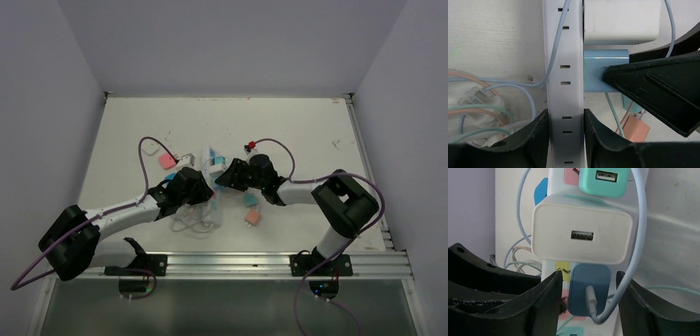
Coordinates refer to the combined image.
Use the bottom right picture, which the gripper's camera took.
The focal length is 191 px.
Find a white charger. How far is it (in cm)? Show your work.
Location: (582, 235)
Edge pixels: (532, 225), (630, 233)
Size in the image = sqrt((630 - 532)^2 + (233 - 225)^2) = 98 px
Real size ≈ 5.6 cm
Depth = focal length * real size / size in the image = 191 * 5.6 / 98 = 10.9 cm
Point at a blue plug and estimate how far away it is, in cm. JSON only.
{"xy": [589, 275], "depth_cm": 12.8}
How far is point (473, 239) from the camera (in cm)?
59.4
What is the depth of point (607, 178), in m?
0.11
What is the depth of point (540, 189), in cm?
29.1
